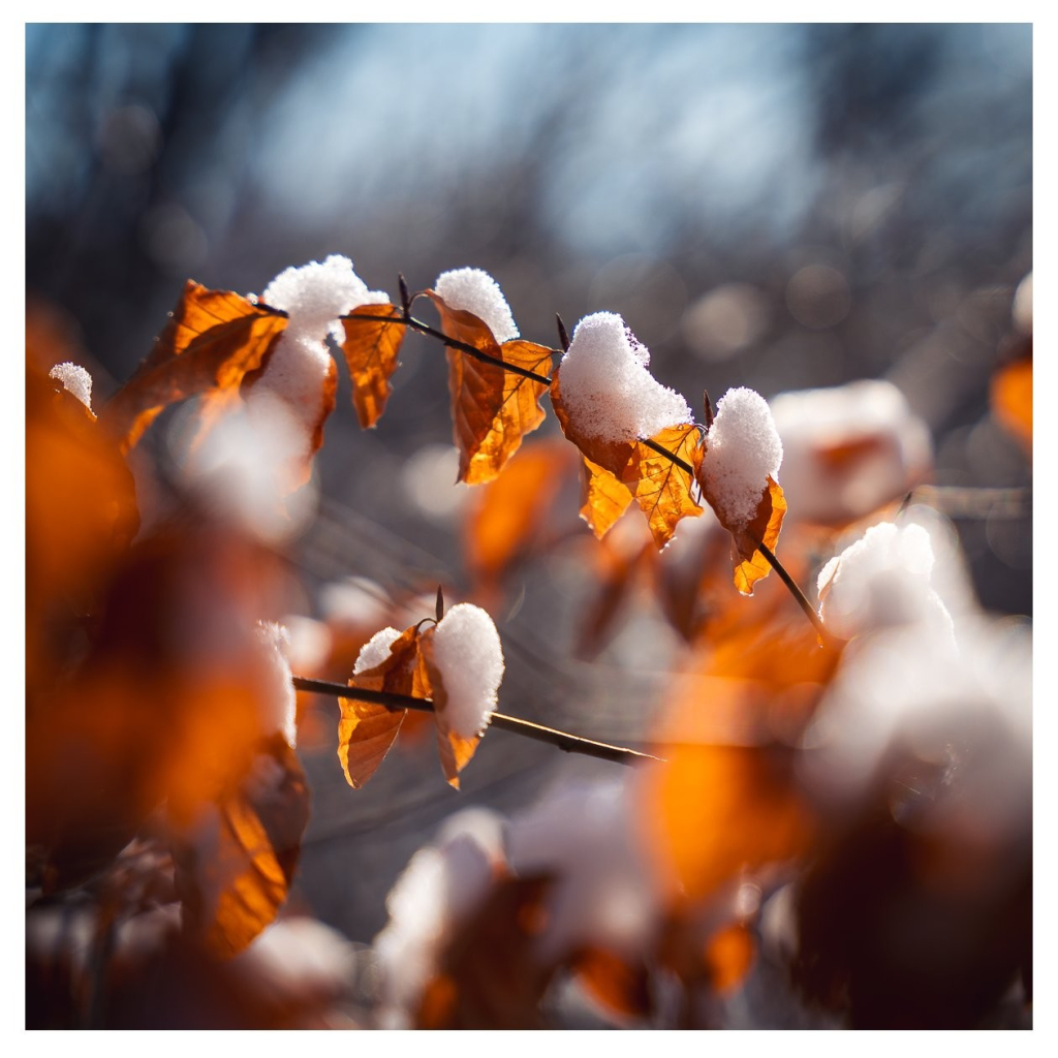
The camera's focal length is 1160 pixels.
Operator: What's the actual width across the thin twig @ column 497, row 720?
Robot: 0.3 centimeters.
Operator: Any idea how wide the orange leaf @ column 244, row 852 is?
(A) 3.4 centimeters (B) 1.6 centimeters
Robot: A
Operator: Estimate the camera's range to the thin twig @ column 497, row 720.
(A) 63.6 centimeters (B) 110.3 centimeters (C) 36.6 centimeters (D) 191.5 centimeters
Robot: C
